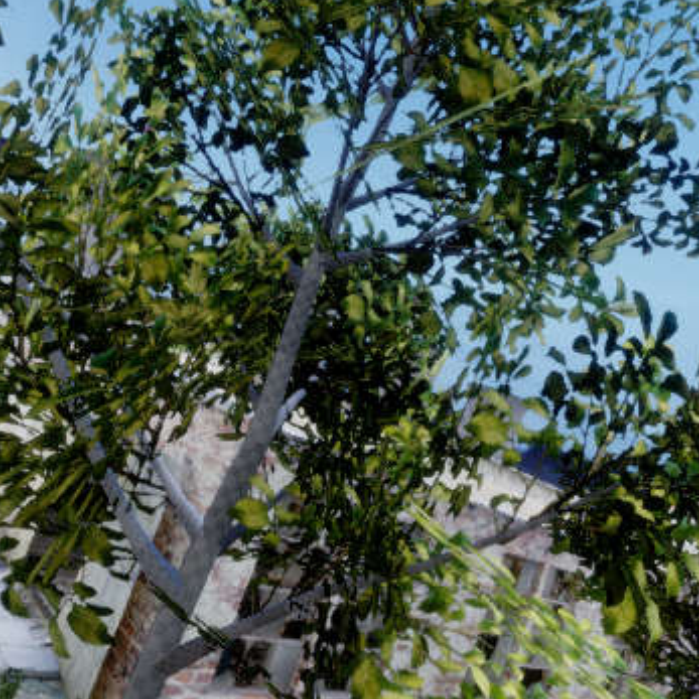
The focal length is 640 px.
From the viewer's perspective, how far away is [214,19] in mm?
5468

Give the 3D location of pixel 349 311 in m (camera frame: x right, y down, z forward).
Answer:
(-0.01, -0.34, 5.57)

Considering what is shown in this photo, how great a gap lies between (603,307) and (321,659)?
1340cm

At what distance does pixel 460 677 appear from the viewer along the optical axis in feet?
44.0

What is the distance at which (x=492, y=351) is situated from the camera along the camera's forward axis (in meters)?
3.27

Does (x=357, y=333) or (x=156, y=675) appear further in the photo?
(x=357, y=333)

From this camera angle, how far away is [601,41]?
4795 mm

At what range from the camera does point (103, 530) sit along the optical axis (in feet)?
11.9

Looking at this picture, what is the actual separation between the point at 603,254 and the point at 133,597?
9.12 metres

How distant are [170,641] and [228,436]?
168cm

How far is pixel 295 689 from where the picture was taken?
1051 cm

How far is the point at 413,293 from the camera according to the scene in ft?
21.5

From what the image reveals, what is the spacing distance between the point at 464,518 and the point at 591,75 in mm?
9497

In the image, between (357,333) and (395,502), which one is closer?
(395,502)

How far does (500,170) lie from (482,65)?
82 centimetres

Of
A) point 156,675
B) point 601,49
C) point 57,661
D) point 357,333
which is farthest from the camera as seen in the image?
point 57,661

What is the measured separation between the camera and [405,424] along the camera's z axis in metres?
4.63

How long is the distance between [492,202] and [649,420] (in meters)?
1.91

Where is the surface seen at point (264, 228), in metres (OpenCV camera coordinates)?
(-0.69, -0.98, 5.11)

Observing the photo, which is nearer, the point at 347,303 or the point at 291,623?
the point at 347,303

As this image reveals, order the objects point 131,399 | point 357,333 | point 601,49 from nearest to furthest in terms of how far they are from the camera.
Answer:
point 131,399, point 601,49, point 357,333

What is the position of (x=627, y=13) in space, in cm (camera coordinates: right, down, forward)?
(198, -242, 464)

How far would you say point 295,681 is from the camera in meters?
10.6
